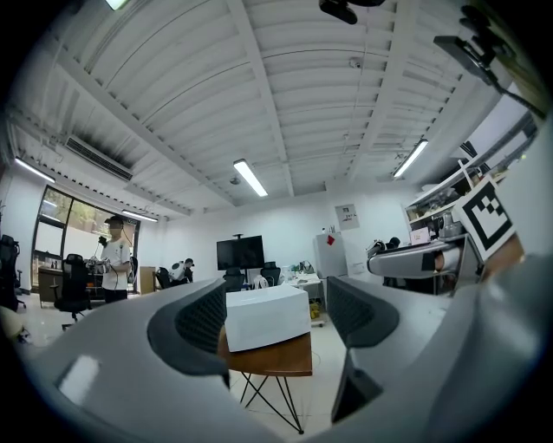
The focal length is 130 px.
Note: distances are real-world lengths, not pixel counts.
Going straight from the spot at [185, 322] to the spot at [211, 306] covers 2.1 cm.
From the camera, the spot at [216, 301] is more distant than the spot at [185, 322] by 2.5 cm.
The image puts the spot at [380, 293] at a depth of 4.9 cm.
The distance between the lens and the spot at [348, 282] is 6.8 cm.
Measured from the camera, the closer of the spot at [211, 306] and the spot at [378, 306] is the spot at [378, 306].
